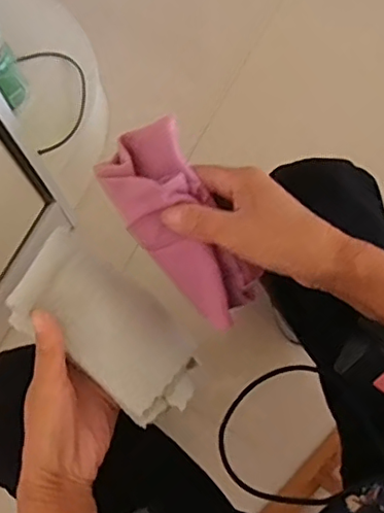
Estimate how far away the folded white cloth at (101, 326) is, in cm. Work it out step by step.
Endpoints: (28, 269), (192, 398)
Real size ≈ 15.4 cm
Size in the image = √((192 − 28)² + (398 − 269)²) = 209 px
Focal length ≈ 610 px
Depth = focal length × real size / size in the image = 610 × 15.4 / 209 = 44.9 cm
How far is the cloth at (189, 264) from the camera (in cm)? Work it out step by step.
Endpoints: (122, 134), (230, 324)
Real size ≈ 15.6 cm
Size in the image = √((230 − 122)² + (324 − 134)²) = 219 px
Depth = focal length × real size / size in the image = 610 × 15.6 / 219 = 43.5 cm
